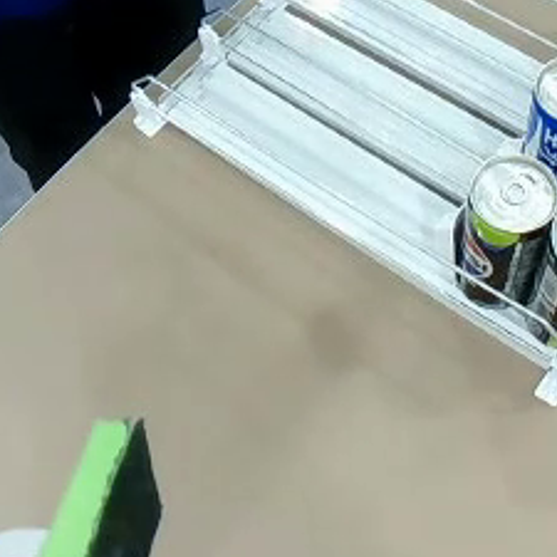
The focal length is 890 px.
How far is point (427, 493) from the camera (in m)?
0.527
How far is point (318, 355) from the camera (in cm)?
57.7
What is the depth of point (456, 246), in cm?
55.0
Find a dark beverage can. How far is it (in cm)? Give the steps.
Position in the image: (513, 199)
Edge pixels: (459, 216), (546, 243)
Size in the image = √((546 - 459)² + (243 - 216)²) = 91 px
Real size ≈ 5.2 cm
Depth = focal length × real size / size in the image = 890 × 5.2 / 91 = 50.9 cm
